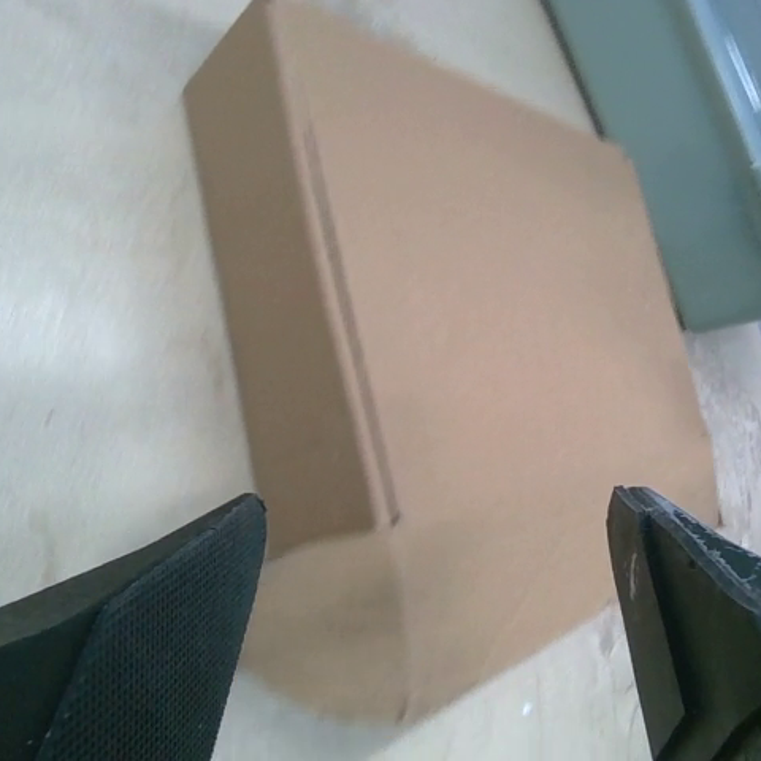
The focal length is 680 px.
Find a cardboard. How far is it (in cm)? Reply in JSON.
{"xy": [460, 357], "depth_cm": 24.7}
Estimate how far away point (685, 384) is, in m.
0.39
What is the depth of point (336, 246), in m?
0.21
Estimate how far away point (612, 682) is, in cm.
37.2
